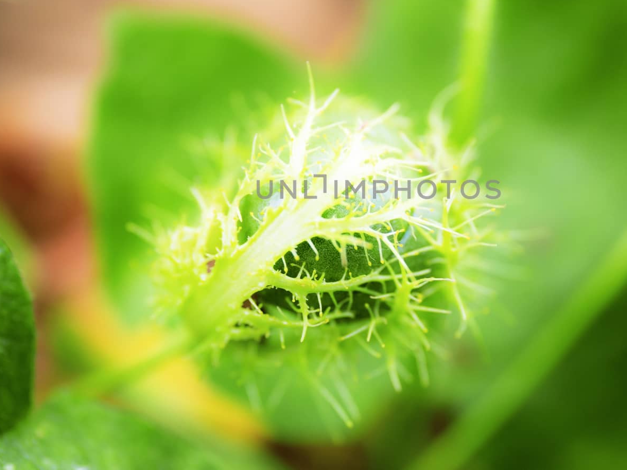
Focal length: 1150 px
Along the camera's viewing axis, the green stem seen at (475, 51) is 11.4 cm out.
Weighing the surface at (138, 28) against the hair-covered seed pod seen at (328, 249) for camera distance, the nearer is the hair-covered seed pod seen at (328, 249).
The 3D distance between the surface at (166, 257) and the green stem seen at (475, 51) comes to 3.7 cm.
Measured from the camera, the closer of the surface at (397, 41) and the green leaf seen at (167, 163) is the green leaf seen at (167, 163).
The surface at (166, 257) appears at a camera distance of 9.9 cm.
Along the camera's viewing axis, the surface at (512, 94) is 16.0 cm out.
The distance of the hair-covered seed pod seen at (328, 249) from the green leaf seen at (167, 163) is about 5.8 cm.
